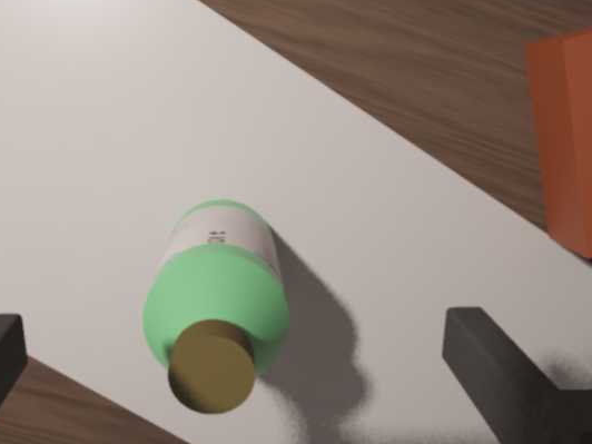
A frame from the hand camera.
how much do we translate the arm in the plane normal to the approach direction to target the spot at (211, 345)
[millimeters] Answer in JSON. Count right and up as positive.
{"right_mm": -7, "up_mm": -28}

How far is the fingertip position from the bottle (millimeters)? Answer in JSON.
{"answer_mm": 67}

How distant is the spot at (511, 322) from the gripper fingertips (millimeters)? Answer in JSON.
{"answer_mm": 255}

